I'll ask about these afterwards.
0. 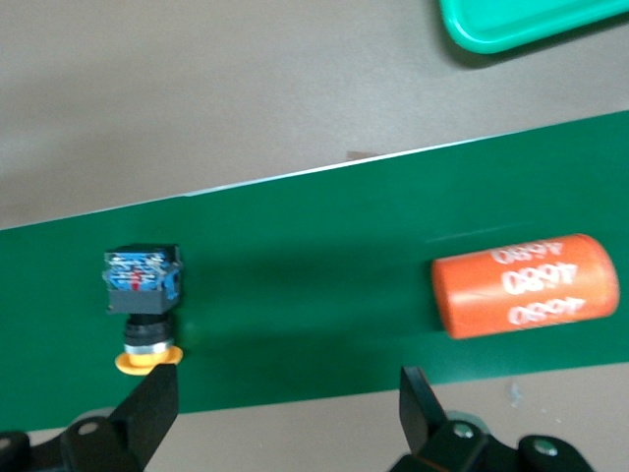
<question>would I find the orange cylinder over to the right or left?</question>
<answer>right</answer>
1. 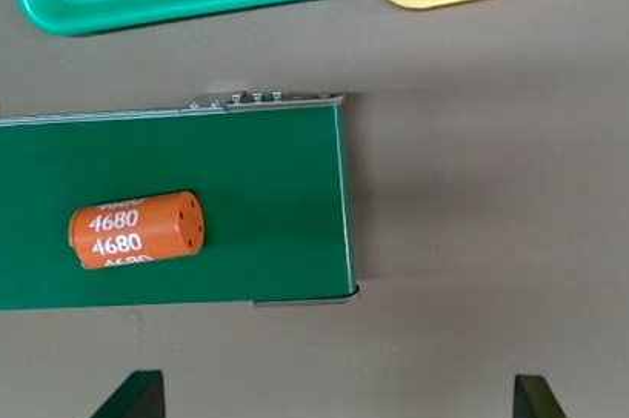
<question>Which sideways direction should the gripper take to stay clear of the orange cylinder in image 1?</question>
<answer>right</answer>
